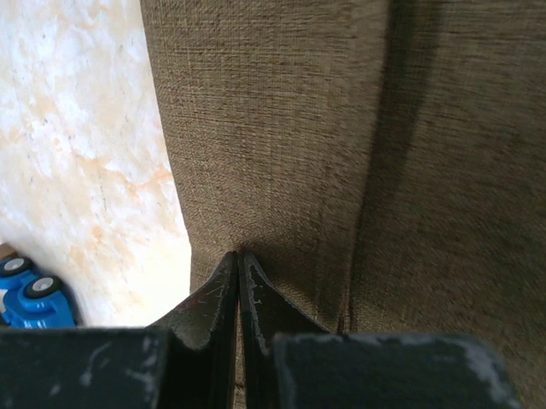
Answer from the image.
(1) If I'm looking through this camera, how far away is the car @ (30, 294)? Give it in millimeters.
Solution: That's 274 mm.
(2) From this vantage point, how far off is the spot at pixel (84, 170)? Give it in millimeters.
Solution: 201 mm.
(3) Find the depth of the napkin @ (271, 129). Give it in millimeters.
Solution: 114 mm.
